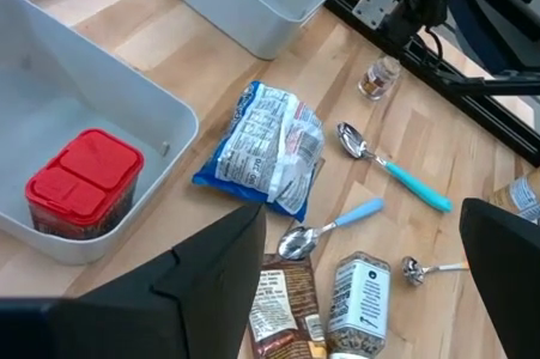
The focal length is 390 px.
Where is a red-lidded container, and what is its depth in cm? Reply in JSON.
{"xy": [79, 190], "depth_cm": 24.9}
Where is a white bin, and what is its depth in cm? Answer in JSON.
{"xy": [36, 87], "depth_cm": 34.8}
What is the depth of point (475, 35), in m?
1.769
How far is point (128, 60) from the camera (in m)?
0.417
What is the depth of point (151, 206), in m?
0.350
